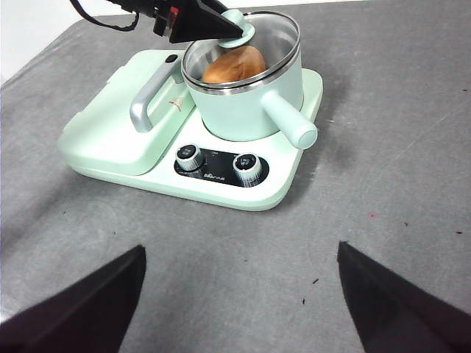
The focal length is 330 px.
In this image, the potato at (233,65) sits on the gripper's left.
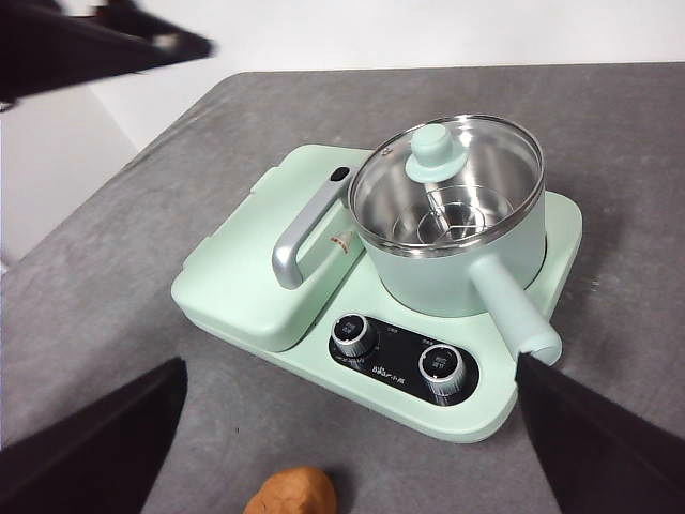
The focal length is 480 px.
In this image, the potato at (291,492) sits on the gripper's left.
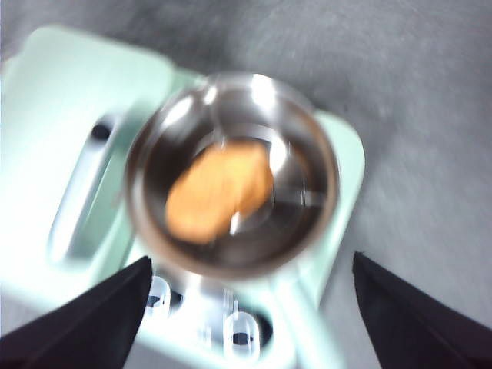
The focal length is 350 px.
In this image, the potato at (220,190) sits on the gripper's left.
